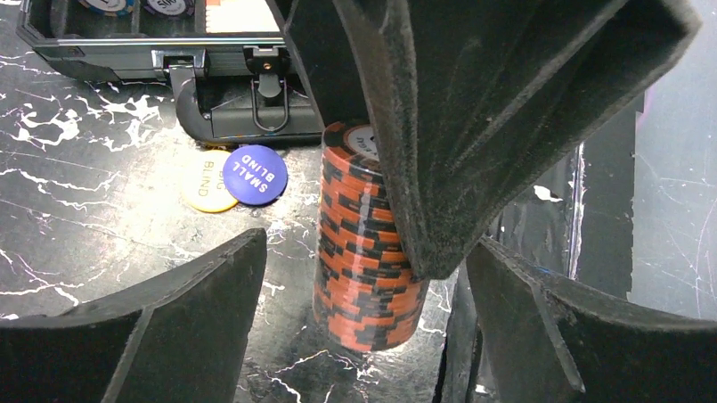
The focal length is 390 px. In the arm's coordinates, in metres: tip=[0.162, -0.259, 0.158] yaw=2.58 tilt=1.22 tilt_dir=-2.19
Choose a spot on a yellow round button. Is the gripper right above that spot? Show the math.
Yellow round button: at (208, 197)
Where the gripper would land: (364, 238)
Error right in the picture ≈ -0.096 m
Error up in the picture ≈ 0.057 m
Picture right, in the arm's axes = (cos(yaw), sin(yaw)) = (cos(2.58), sin(2.58)) = (-0.846, 0.533)
Picture up, in the arm's axes = (-sin(yaw), cos(yaw)) = (-0.533, -0.846)
Move = error right · picture right + error up · picture up = -0.096 · (-0.846, 0.533) + 0.057 · (-0.533, -0.846) = (0.051, -0.099) m
New position = tip + move = (0.162, -0.259) + (0.051, -0.099) = (0.213, -0.358) m
Length of the move = √(0.051² + (-0.099)²) = 0.111 m
Lined up (within 0.02 m)? 0.111 ≥ 0.02, so no
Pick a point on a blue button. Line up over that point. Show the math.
Blue button: at (256, 173)
Where the gripper would land: (364, 238)
Error right in the picture ≈ -0.064 m
Error up in the picture ≈ 0.077 m
Picture right, in the arm's axes = (cos(yaw), sin(yaw)) = (cos(2.58), sin(2.58)) = (-0.846, 0.533)
Picture up, in the arm's axes = (-sin(yaw), cos(yaw)) = (-0.533, -0.846)
Move = error right · picture right + error up · picture up = -0.064 · (-0.846, 0.533) + 0.077 · (-0.533, -0.846) = (0.013, -0.099) m
New position = tip + move = (0.162, -0.259) + (0.013, -0.099) = (0.175, -0.358) m
Length of the move = √(0.013² + (-0.099)²) = 0.100 m
Lined up before the move (within 0.02 m)? 0.100 ≥ 0.02, so no
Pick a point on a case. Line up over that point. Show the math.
Case: at (137, 46)
Where the gripper would land: (364, 238)
Error right in the picture ≈ -0.145 m
Error up in the picture ≈ 0.148 m
Picture right, in the arm's axes = (cos(yaw), sin(yaw)) = (cos(2.58), sin(2.58)) = (-0.846, 0.533)
Picture up, in the arm's axes = (-sin(yaw), cos(yaw)) = (-0.533, -0.846)
Move = error right · picture right + error up · picture up = -0.145 · (-0.846, 0.533) + 0.148 · (-0.533, -0.846) = (0.044, -0.202) m
New position = tip + move = (0.162, -0.259) + (0.044, -0.202) = (0.206, -0.461) m
Length of the move = √(0.044² + (-0.202)²) = 0.207 m
Lined up before the move (within 0.02 m)? 0.207 ≥ 0.02, so no
